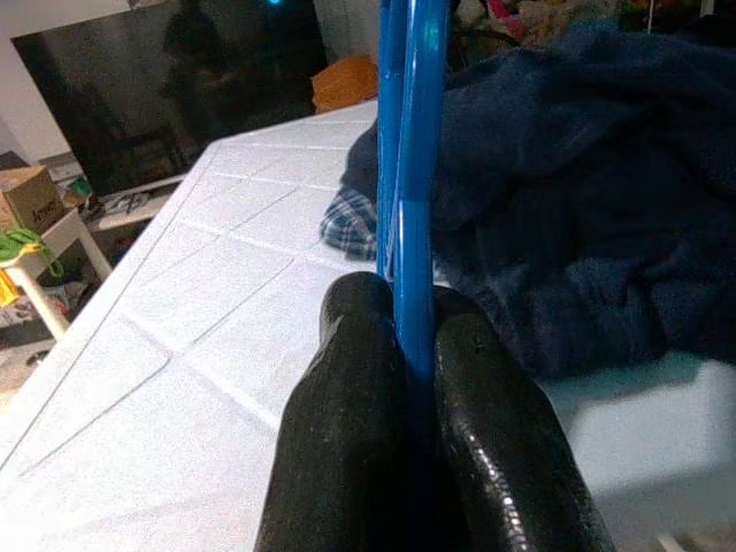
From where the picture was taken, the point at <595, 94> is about 19.3 centimetres away.
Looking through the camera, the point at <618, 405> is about 18.2 centimetres away.
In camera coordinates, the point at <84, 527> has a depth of 18.3 centimetres.
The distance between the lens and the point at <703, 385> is 18.1 centimetres.
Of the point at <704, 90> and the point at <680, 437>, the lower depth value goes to the point at <680, 437>.
